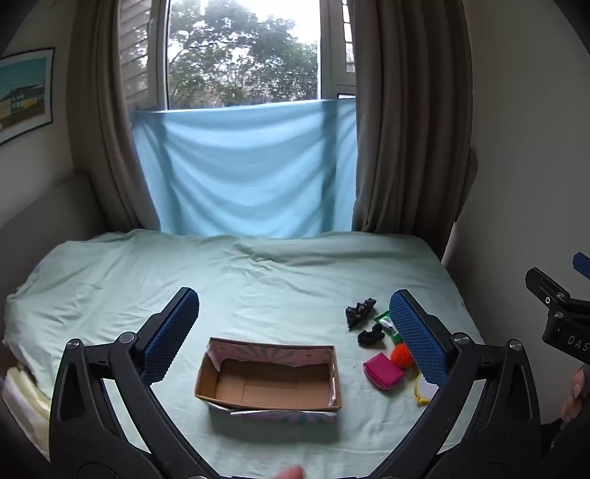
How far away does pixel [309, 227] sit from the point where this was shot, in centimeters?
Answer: Approx. 126.8 cm.
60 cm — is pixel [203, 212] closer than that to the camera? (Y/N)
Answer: N.
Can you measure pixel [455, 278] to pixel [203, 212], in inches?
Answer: Approx. 55.3 in.
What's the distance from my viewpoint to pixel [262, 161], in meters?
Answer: Approx. 1.096 m.
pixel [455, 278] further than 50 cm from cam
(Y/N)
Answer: Y.
